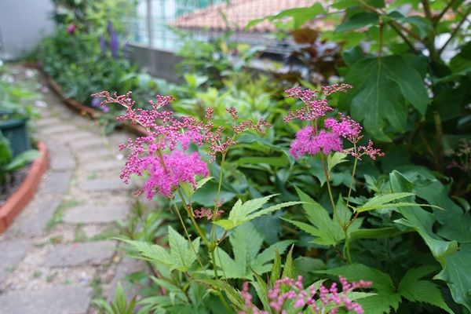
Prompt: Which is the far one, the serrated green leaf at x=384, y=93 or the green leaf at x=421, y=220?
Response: The serrated green leaf.

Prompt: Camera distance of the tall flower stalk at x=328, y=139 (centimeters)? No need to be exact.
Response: 60 centimeters.

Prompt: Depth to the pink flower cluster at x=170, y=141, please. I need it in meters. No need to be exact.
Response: 0.58 meters.

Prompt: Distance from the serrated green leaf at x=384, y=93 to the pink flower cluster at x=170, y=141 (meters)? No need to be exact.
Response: 0.36 meters.

